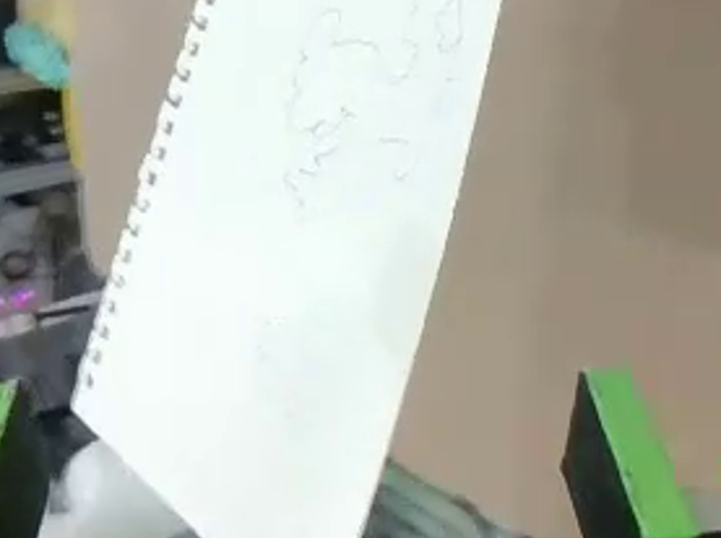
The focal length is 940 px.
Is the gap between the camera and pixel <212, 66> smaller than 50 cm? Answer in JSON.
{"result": true}
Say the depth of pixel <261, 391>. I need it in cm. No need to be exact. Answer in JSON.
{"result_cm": 25}
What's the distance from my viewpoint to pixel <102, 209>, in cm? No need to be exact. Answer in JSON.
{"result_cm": 86}
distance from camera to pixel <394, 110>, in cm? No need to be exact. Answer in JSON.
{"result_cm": 23}
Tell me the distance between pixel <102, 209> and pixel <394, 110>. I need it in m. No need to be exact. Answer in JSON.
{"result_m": 0.68}
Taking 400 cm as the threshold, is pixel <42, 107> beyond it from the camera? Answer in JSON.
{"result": false}
